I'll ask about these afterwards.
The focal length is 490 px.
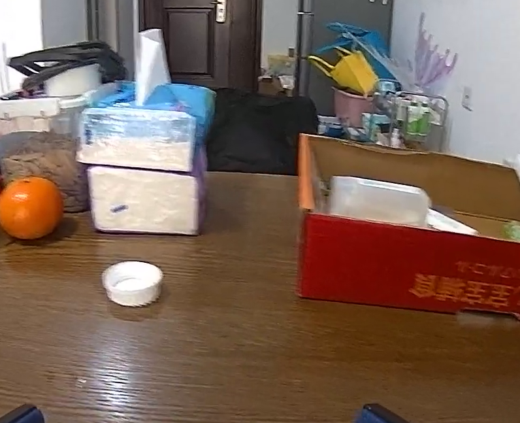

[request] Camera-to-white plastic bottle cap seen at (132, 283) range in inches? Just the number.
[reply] 13.7
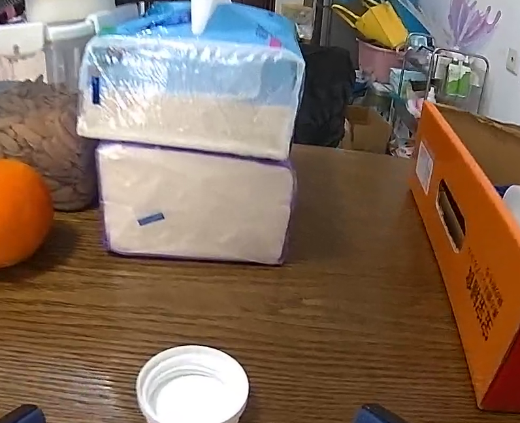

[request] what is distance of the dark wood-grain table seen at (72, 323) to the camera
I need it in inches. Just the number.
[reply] 8.3
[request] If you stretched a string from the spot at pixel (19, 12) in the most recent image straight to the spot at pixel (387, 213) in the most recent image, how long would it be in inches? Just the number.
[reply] 10.9
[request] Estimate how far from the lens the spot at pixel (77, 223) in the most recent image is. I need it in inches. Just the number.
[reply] 11.2
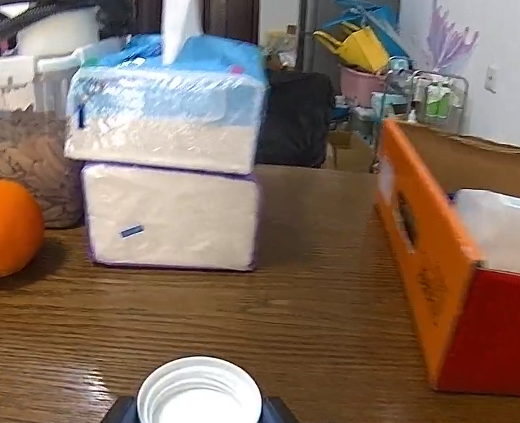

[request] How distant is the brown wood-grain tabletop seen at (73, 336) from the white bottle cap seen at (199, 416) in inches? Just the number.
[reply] 4.5
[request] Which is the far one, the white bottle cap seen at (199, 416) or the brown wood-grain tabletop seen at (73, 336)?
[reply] brown wood-grain tabletop
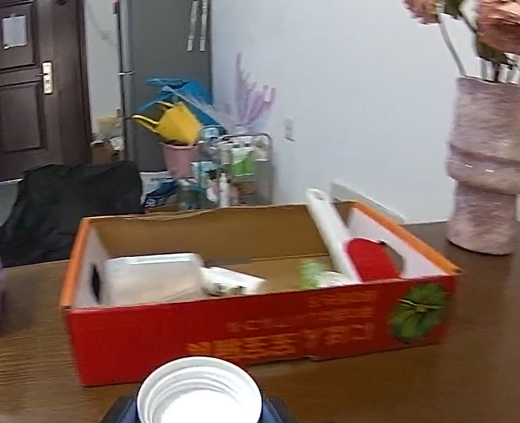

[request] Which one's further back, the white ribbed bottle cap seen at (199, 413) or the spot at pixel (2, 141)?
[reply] spot at pixel (2, 141)
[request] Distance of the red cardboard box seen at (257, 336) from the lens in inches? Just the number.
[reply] 14.3
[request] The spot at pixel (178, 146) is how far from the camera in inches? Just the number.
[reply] 106.4
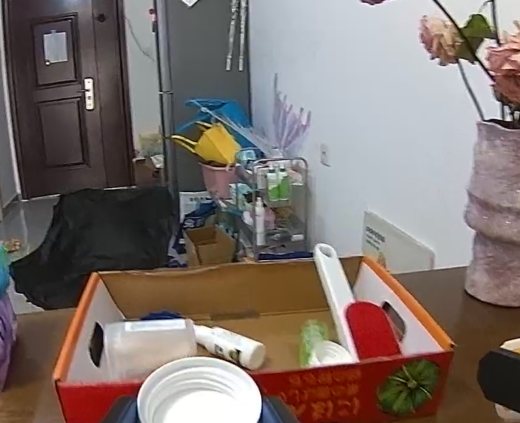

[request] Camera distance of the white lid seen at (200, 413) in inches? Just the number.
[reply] 5.5
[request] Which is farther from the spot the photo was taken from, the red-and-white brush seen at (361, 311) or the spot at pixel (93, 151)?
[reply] spot at pixel (93, 151)
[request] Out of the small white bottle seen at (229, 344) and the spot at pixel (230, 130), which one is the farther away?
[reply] spot at pixel (230, 130)
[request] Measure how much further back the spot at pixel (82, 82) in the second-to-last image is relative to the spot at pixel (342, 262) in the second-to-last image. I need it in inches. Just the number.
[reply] 150.2
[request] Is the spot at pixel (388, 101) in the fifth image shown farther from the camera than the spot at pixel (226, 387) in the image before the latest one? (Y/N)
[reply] Y
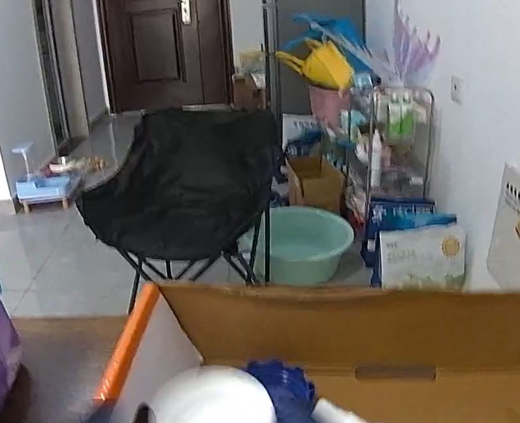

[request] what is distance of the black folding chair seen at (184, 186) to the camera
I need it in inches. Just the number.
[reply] 59.4
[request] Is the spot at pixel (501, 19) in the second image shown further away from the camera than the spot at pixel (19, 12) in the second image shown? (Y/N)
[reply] Y
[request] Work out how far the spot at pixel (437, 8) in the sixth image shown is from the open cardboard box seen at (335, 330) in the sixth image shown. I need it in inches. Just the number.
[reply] 65.7
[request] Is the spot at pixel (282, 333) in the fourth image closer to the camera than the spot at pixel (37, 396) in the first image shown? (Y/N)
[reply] N
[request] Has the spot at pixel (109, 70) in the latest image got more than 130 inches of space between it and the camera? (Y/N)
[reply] Y
